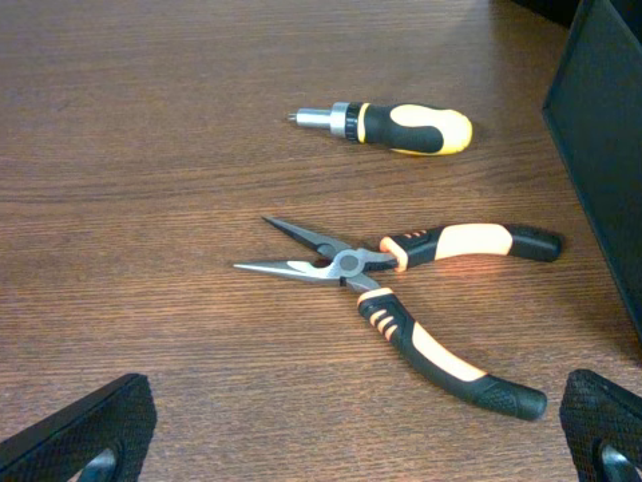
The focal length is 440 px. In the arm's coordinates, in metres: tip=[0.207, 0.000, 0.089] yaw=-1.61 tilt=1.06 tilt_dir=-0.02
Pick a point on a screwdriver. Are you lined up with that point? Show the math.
Screwdriver: pixel (417, 129)
Going straight down, the gripper lands at: (367, 462)
Offset right in the image ≈ 0.030 m
Offset up in the image ≈ 0.169 m
Image right, in the arm's axes = (cos(yaw), sin(yaw)) = (cos(-1.61), sin(-1.61)) = (-0.039, -0.999)
Image up, in the arm's axes = (-sin(yaw), cos(yaw)) = (0.999, -0.039)
Move = offset right · image right + offset up · image up = 0.030 · (-0.039, -0.999) + 0.169 · (0.999, -0.039) = (0.168, -0.037) m
Target = tip + move = (0.207, 0.000) + (0.168, -0.037) = (0.375, -0.037) m
Length of the move = √(0.168² + (-0.037)²) = 0.172 m
Lined up (within 0.02 m)? 0.172 ≥ 0.02, so no
